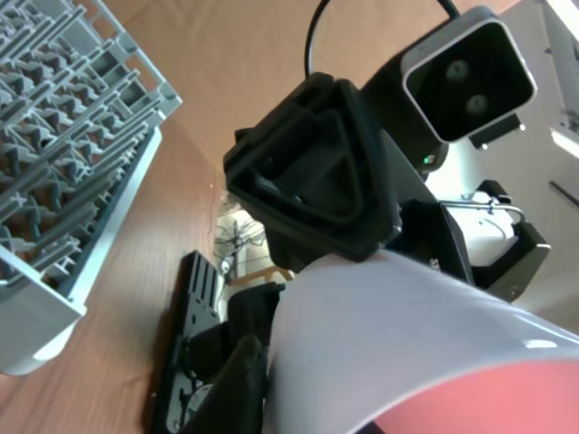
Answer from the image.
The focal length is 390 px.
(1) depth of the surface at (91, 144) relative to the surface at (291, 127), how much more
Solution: 37.2 cm.
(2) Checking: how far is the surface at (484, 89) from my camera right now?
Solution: 17.5 cm.
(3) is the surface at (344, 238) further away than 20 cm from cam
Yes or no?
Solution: No.
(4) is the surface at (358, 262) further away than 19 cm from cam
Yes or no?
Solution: No.
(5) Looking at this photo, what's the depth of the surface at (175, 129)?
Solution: 85.3 cm.
